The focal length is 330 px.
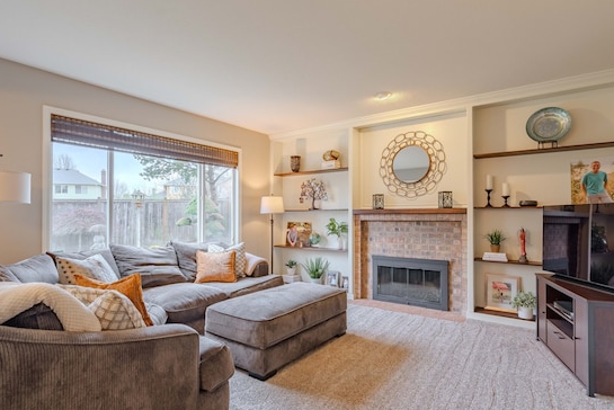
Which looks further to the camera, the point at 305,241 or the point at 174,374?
the point at 305,241

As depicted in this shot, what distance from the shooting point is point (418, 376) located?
2.36 metres

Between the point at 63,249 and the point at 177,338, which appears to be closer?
the point at 177,338

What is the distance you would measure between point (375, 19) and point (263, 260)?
116 inches

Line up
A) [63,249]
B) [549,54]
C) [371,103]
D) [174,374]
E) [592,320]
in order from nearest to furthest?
[174,374] < [592,320] < [549,54] < [63,249] < [371,103]

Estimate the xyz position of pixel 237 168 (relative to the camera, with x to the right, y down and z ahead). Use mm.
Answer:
(-1033, -543, 4901)

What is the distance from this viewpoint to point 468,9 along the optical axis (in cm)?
207

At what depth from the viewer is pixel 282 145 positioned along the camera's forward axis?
5545mm

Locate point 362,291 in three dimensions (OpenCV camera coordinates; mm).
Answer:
(772, 1201, 4585)

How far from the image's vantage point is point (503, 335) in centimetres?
314

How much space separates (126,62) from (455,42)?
2686mm

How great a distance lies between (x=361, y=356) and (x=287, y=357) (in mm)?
623

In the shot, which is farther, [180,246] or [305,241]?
[305,241]

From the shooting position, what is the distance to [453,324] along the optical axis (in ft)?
11.3

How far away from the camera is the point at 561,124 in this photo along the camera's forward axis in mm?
3329

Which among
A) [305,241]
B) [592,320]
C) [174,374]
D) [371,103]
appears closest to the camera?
[174,374]

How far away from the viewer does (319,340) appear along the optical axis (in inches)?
111

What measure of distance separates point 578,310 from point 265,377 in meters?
2.26

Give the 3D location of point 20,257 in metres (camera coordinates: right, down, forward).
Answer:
(-2.47, 0.45, 2.87)

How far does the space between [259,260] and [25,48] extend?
2944mm

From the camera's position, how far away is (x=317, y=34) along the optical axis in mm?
2371

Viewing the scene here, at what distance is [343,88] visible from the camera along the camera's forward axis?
3430 mm

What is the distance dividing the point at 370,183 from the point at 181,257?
2.66 metres
